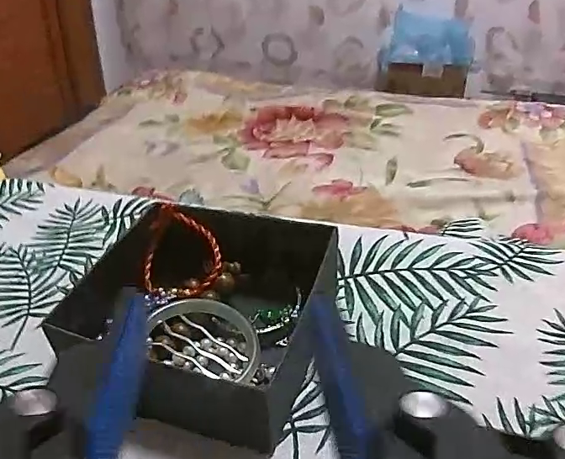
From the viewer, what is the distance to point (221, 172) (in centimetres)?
109.1

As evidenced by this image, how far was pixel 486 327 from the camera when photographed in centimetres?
30.8

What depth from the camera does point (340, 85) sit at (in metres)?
2.162

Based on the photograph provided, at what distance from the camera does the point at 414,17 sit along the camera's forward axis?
75.35 inches

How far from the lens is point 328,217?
35.58 inches

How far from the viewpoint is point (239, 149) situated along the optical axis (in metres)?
1.181

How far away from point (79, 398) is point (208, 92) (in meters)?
1.425

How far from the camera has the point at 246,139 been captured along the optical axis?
4.033ft

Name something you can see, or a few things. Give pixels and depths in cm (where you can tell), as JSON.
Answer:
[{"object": "red cord bracelet", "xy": [183, 235]}, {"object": "floral blanket", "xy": [340, 149], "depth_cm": 117.1}, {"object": "pale green bangle", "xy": [204, 308]}, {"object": "black open box", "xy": [223, 408], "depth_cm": 23.4}]

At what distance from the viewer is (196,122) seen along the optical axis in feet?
4.274

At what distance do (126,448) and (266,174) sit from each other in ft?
2.827

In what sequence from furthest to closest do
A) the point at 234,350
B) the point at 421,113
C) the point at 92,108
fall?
the point at 92,108, the point at 421,113, the point at 234,350

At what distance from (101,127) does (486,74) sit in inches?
60.54

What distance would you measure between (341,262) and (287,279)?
55 millimetres

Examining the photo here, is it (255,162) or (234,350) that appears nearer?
(234,350)

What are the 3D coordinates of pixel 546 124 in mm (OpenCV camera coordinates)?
(692, -253, 1206)

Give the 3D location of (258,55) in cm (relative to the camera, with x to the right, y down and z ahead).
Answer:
(-9.7, -75.8, 217.0)

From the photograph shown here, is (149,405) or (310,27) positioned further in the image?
(310,27)
